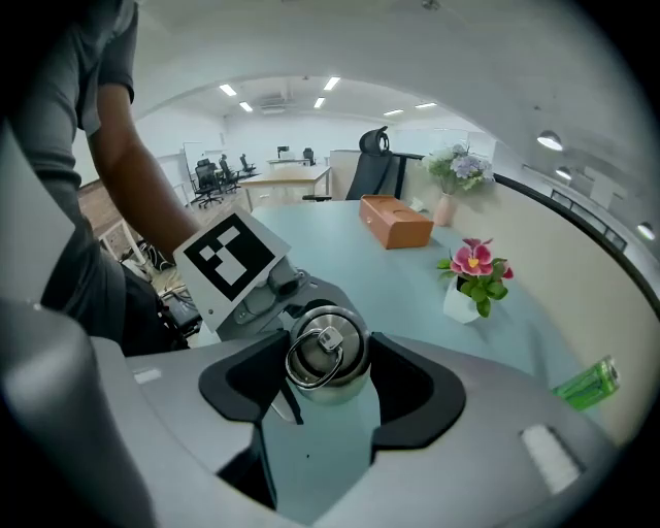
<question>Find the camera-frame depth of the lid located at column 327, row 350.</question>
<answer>9.1 centimeters</answer>
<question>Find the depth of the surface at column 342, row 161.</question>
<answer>171.1 centimeters</answer>
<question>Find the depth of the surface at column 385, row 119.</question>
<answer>425.1 centimeters</answer>
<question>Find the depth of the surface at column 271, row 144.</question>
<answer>449.7 centimeters</answer>
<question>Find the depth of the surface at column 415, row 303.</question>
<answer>28.0 centimeters</answer>
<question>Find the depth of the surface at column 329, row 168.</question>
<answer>210.2 centimeters</answer>
